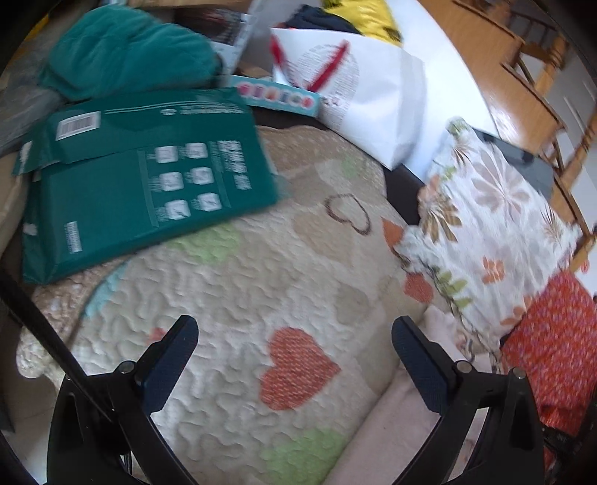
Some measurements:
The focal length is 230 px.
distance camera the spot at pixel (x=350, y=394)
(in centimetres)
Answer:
about 21.9 centimetres
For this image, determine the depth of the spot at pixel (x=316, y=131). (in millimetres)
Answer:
about 467 millimetres
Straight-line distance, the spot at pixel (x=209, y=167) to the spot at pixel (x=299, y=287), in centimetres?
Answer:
about 18.5 centimetres
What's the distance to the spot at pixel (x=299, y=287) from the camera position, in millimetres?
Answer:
about 280 millimetres
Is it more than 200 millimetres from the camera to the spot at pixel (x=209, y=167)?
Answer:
yes
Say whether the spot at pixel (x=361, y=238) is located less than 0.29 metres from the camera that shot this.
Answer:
no
